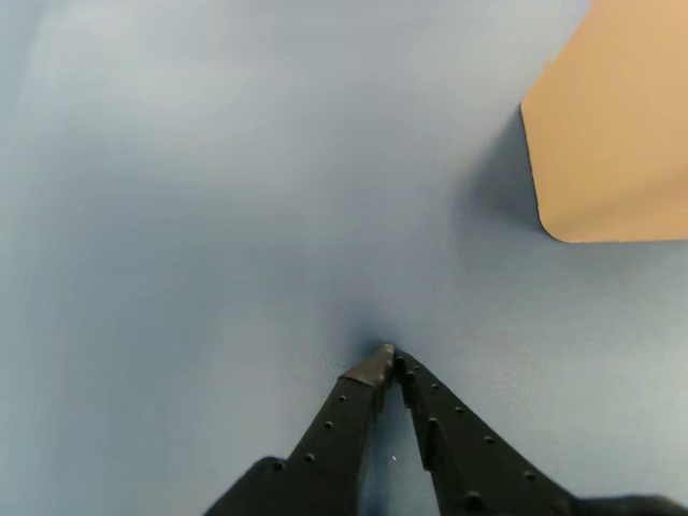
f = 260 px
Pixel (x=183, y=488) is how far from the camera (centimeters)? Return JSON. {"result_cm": 12.5}
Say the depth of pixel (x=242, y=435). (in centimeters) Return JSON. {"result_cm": 12.5}
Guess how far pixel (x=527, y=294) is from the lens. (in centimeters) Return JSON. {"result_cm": 11.6}
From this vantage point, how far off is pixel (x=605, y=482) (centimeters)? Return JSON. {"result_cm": 10.3}
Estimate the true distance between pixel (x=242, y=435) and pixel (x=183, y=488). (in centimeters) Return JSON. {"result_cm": 3.9}
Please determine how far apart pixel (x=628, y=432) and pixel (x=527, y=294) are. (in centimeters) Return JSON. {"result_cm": 6.7}
